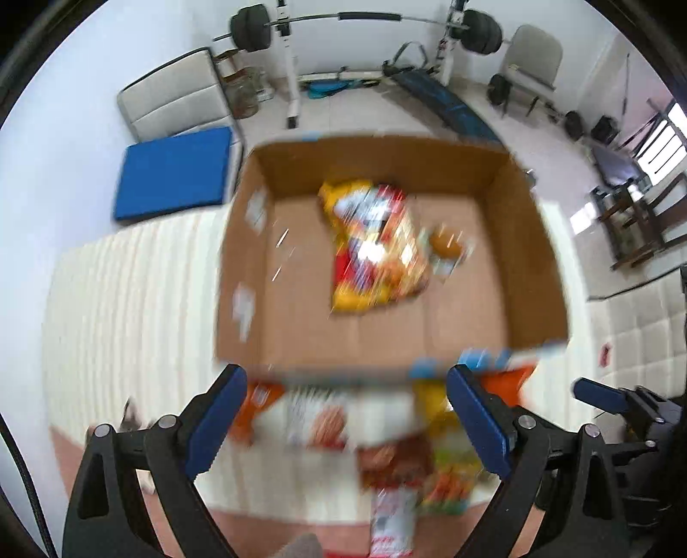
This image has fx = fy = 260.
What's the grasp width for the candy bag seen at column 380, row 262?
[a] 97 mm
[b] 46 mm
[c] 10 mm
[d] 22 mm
[a] 97 mm
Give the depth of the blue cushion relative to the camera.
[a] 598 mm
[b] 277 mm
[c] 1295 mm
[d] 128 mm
[a] 598 mm
